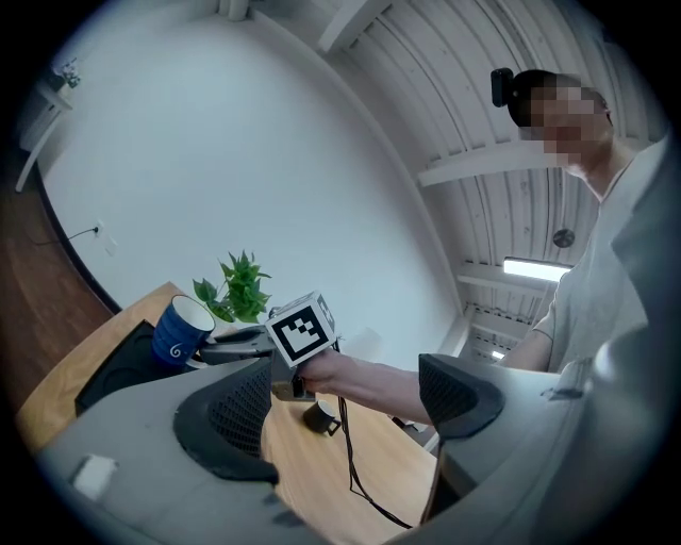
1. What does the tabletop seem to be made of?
Light-coloured wood
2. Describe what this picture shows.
A fisheye view past a gripper's jaws shows a person in a pale top holding a device with a black-and-white marker cube over a table with mugs and a green plant.
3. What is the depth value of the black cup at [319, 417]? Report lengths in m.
0.36 m
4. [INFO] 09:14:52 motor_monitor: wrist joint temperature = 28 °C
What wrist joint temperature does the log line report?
The log reports a wrist joint temperature of 28 °C.
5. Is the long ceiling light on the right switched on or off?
The ceiling light is switched on.
